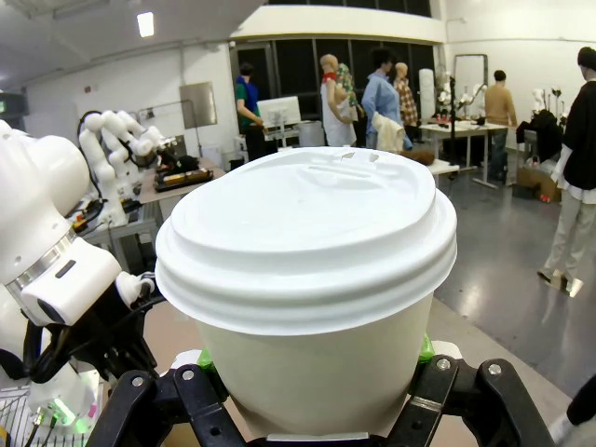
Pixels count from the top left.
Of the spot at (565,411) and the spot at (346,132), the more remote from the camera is the spot at (346,132).
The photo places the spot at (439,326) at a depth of 1.96 m.
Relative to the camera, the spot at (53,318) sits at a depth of 0.22 m.
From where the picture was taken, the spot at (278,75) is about 5.85 m away.
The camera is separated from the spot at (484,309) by 2.02 m.
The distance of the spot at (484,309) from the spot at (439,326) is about 0.38 m.
